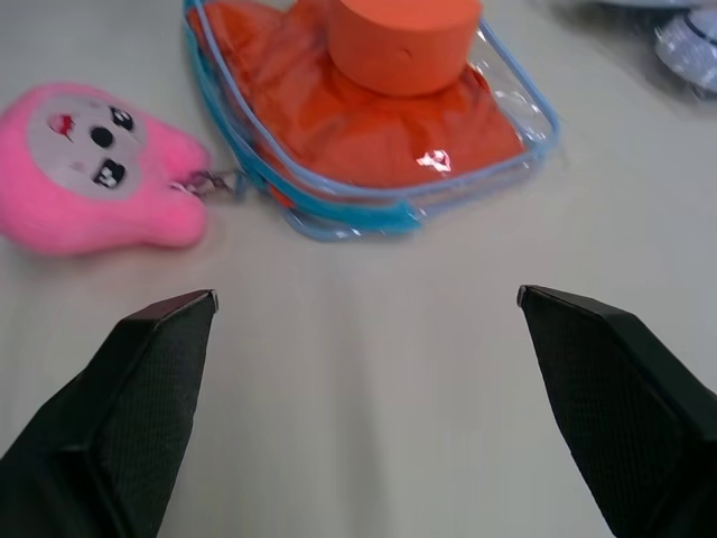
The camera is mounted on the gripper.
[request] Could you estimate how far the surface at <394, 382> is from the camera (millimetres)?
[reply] 205 mm
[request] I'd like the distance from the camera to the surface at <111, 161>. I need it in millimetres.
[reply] 200 mm
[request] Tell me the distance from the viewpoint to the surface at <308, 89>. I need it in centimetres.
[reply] 28.2 cm
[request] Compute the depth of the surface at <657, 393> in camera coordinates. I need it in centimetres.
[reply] 6.1 cm
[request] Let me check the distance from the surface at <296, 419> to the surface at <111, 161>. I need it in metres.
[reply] 0.143 m
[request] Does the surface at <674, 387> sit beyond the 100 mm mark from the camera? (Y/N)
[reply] N
